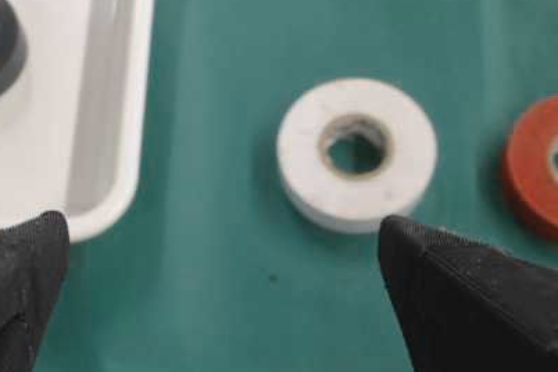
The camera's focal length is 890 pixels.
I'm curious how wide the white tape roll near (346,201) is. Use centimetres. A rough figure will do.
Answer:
8 centimetres.
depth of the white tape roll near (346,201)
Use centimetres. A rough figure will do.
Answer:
42 centimetres.
